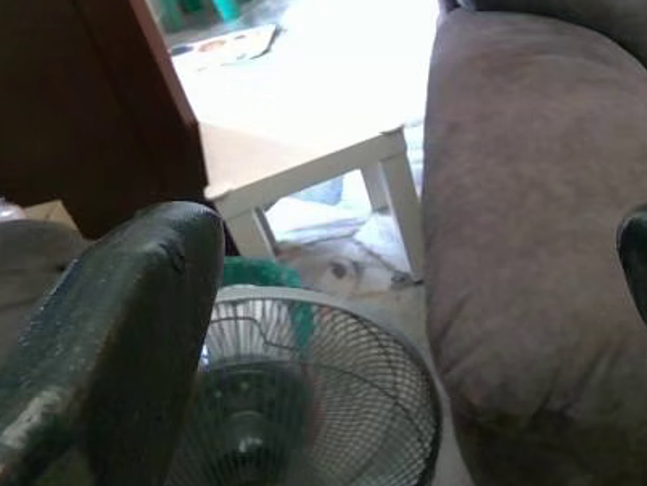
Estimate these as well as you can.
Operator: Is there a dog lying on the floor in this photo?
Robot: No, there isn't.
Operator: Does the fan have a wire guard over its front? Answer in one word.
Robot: Yes
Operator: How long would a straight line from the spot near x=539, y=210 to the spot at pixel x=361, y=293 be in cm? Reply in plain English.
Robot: Approximately 85.8 cm.
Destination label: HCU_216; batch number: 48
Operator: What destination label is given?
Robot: HCU_216
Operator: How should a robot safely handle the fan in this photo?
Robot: Make sure it is switched off, and keep the gripper's fingers out of the wire guard.
